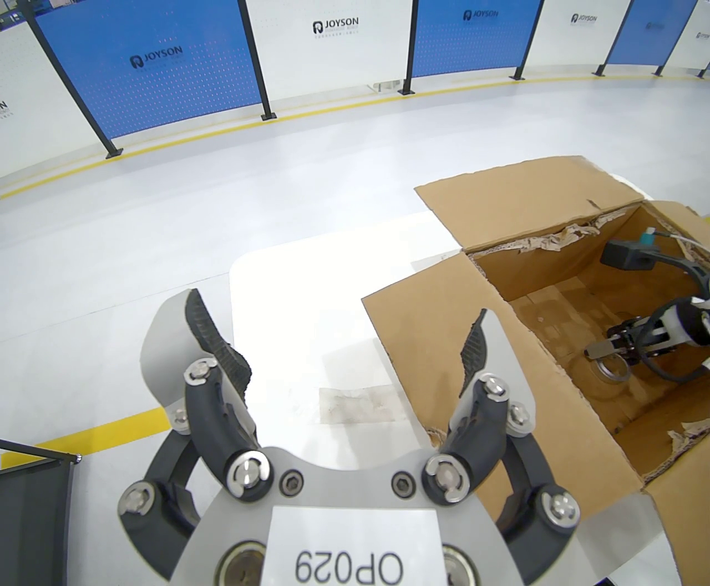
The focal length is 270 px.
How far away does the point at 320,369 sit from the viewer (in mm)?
376

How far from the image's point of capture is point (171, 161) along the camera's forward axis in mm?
2010

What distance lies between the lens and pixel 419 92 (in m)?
2.585

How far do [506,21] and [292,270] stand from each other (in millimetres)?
3598

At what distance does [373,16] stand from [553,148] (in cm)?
181.2

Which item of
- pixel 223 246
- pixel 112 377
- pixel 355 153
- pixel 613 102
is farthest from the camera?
pixel 613 102

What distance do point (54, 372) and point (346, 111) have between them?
272.8 centimetres

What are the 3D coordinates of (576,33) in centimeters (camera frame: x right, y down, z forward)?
(255.1, -291.7, 251.0)

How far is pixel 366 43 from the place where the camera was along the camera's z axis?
7.199ft

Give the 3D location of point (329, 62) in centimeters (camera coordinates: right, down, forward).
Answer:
(-12.3, -207.3, 223.8)

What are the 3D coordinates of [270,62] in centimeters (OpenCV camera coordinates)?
(-60.9, -196.5, 210.4)

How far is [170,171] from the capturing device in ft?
6.321

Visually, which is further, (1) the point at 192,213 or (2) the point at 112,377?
(1) the point at 192,213

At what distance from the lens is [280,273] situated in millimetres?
480

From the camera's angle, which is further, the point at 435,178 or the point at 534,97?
the point at 534,97

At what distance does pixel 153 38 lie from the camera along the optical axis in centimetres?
174.1

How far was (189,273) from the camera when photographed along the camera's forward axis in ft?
4.380

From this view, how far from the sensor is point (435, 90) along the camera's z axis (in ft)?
8.523

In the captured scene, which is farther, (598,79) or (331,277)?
(598,79)

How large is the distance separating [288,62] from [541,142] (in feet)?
7.073

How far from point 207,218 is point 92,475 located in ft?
4.360

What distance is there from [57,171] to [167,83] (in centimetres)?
121.4

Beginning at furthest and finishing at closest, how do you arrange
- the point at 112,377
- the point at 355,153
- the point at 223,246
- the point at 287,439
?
1. the point at 355,153
2. the point at 223,246
3. the point at 112,377
4. the point at 287,439
